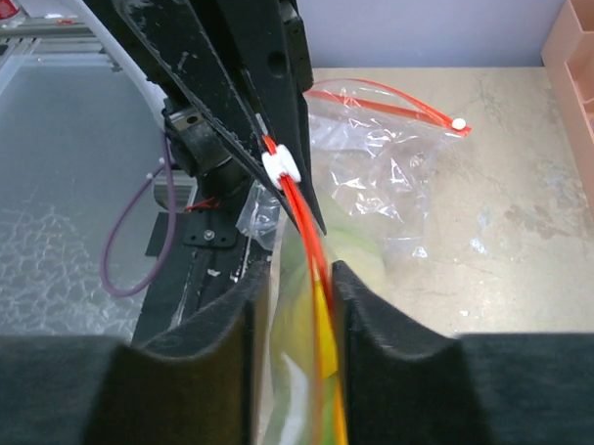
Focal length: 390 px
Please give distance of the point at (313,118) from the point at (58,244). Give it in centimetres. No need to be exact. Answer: 40 cm
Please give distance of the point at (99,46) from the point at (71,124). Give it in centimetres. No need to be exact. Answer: 22 cm
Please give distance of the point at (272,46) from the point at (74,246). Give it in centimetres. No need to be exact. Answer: 48 cm
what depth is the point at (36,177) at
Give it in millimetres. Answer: 584 mm
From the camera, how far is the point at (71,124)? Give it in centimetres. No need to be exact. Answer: 64 cm
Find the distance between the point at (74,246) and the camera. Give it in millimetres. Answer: 511 mm
